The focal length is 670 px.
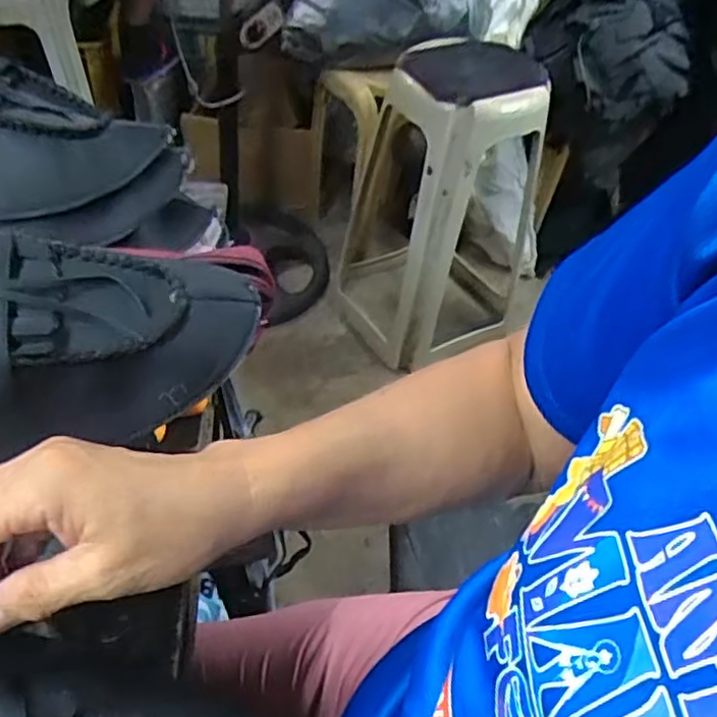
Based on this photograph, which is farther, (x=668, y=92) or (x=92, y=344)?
(x=668, y=92)

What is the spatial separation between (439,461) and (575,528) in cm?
12.4

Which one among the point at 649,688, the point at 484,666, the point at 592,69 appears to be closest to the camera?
the point at 649,688

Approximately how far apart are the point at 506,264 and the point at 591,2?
1.872ft

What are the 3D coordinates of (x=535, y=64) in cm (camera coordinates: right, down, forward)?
(32.4, -52.9, 141.1)

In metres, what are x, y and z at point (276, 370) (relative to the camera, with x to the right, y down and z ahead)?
(-0.184, 0.038, 1.488)

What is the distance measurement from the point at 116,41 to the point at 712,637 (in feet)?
6.961

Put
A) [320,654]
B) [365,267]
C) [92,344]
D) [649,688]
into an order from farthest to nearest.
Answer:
1. [365,267]
2. [320,654]
3. [92,344]
4. [649,688]

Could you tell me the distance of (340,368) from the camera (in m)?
1.601

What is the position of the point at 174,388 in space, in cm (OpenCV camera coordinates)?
(-10.4, 2.0, 37.6)

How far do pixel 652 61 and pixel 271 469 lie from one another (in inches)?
57.59

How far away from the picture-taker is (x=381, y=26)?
1.437 metres

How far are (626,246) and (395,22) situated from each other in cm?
128.0

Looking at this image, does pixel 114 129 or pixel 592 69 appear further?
pixel 592 69

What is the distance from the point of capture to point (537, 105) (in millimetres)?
1244

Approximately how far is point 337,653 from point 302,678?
32 millimetres

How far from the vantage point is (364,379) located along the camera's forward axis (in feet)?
5.407

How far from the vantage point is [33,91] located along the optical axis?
52.3cm

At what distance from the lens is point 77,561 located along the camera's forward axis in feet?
0.826

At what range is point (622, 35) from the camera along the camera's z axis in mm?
1469

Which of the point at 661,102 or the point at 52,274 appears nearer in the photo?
the point at 52,274

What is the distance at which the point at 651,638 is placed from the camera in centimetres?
18.7

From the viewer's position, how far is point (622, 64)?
4.871ft
